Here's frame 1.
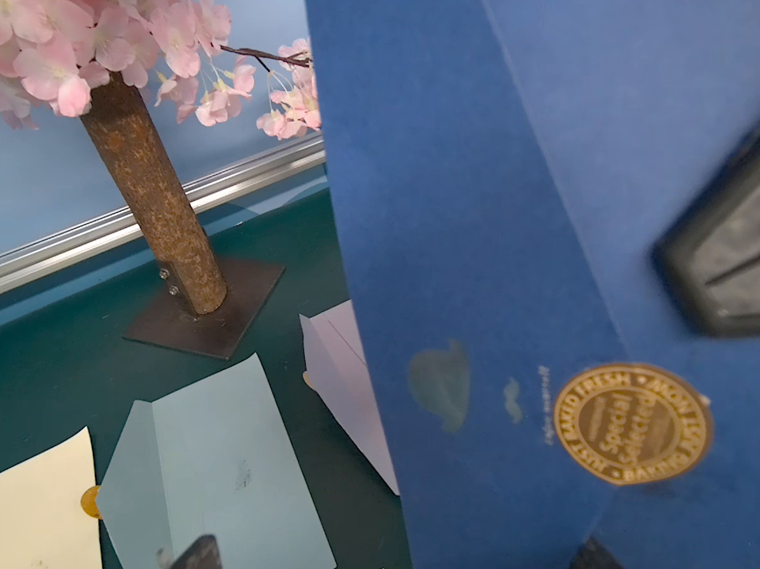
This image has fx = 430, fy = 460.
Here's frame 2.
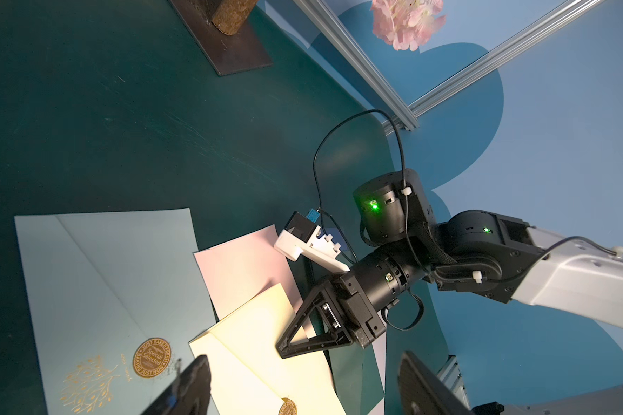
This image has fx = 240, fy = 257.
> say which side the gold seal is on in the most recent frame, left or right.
left
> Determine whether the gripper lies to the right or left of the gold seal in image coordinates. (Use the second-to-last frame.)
left
